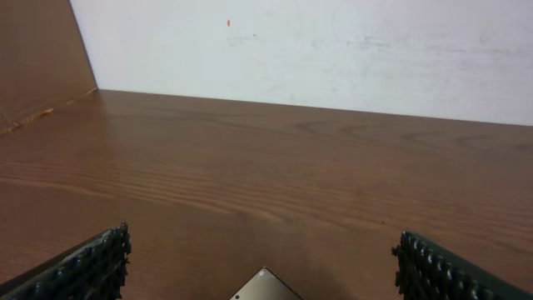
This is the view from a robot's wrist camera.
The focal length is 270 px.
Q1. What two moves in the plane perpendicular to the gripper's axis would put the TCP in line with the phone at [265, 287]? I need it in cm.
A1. The gripper should go 0.3 centimetres to the left and 14.5 centimetres down.

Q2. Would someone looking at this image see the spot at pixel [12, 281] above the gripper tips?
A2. No.

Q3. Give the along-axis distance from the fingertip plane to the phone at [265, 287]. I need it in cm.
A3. Roughly 9.2 centimetres ahead of the tips.

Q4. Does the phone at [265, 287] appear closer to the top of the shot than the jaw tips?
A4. No.

